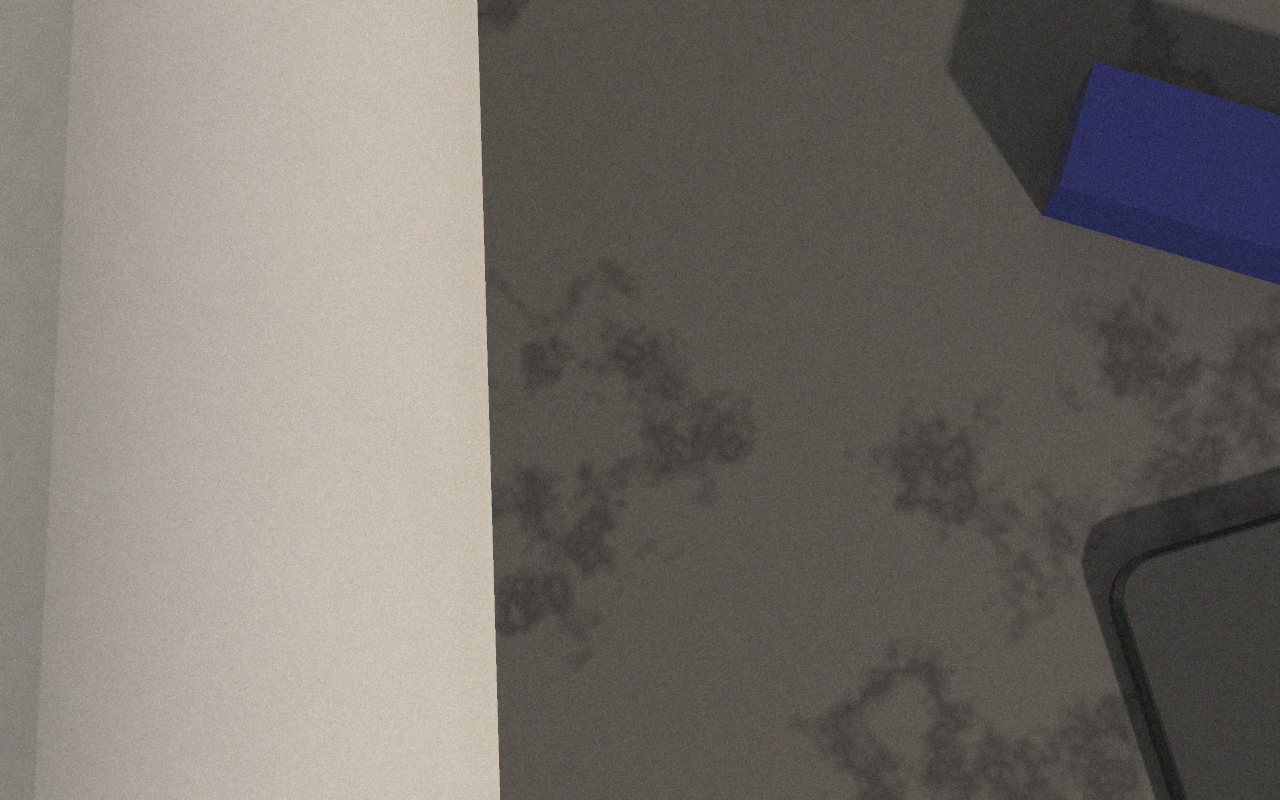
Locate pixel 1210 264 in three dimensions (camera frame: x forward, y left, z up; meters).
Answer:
(0.613, -0.126, 0.030)

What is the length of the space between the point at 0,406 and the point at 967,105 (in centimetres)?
34.3

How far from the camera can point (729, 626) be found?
0.60 m

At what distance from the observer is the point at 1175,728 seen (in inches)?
23.07

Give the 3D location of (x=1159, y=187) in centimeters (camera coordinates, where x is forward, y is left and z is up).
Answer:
(59.1, -11.1, 4.5)

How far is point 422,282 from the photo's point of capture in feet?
1.11

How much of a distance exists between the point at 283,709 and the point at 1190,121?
1.134ft

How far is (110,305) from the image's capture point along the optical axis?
31.8cm

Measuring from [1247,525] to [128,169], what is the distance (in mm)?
334

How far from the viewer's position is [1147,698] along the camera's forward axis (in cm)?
58.8

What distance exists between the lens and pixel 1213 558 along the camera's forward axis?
23.34 inches

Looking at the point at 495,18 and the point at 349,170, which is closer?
the point at 349,170

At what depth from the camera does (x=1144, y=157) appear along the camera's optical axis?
592mm

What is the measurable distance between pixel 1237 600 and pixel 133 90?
33.1cm

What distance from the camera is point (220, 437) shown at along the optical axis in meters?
0.31

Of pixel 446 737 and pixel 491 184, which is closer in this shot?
pixel 446 737

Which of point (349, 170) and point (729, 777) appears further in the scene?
point (729, 777)

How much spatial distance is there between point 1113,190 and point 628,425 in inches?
4.56

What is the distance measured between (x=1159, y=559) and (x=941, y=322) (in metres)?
0.07

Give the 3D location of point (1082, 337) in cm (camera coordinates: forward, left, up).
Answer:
(61.0, -9.7, 1.4)

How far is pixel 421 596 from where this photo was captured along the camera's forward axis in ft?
1.05
